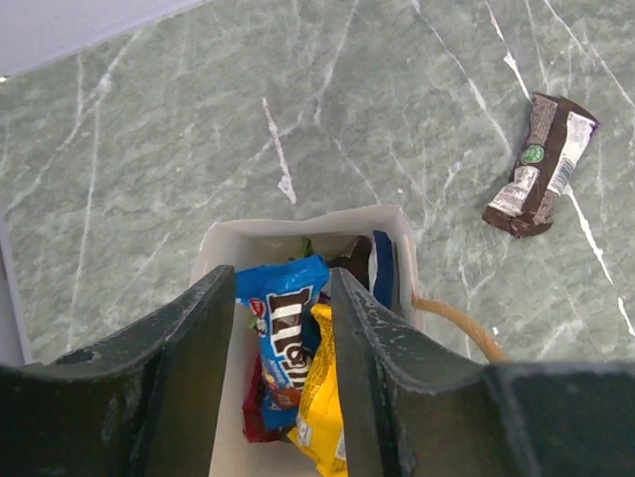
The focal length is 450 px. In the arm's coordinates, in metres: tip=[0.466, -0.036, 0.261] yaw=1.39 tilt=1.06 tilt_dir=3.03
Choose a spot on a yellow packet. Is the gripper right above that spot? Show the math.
Yellow packet: at (318, 435)
Going straight down, the gripper lands at: (324, 289)
Offset right in the picture ≈ -0.007 m
Offset up in the picture ≈ -0.081 m
Picture right, in the arm's axes = (cos(yaw), sin(yaw)) = (cos(1.39), sin(1.39)) = (0.180, 0.984)
Picture up, in the arm's axes = (-sin(yaw), cos(yaw)) = (-0.984, 0.180)
Move = offset right * picture right + offset up * picture up = -0.007 * (0.180, 0.984) + (-0.081) * (-0.984, 0.180) = (0.078, -0.021) m
New position = tip + move = (0.466, -0.036) + (0.078, -0.021) = (0.544, -0.057) m
Length of the move = sqrt(0.078^2 + (-0.021)^2) = 0.081 m
Lined up (within 0.02 m)? 0.081 >= 0.02, so no
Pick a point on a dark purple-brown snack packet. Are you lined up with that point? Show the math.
Dark purple-brown snack packet: at (562, 127)
Going straight down, the gripper lands at: (324, 289)
Offset right in the picture ≈ 0.186 m
Offset up in the picture ≈ 0.136 m
Picture right, in the arm's axes = (cos(yaw), sin(yaw)) = (cos(1.39), sin(1.39)) = (0.180, 0.984)
Picture up, in the arm's axes = (-sin(yaw), cos(yaw)) = (-0.984, 0.180)
Move = offset right * picture right + offset up * picture up = 0.186 * (0.180, 0.984) + 0.136 * (-0.984, 0.180) = (-0.100, 0.208) m
New position = tip + move = (0.466, -0.036) + (-0.100, 0.208) = (0.366, 0.172) m
Length of the move = sqrt((-0.100)^2 + 0.208^2) = 0.231 m
Lined up (within 0.02 m)? 0.231 >= 0.02, so no
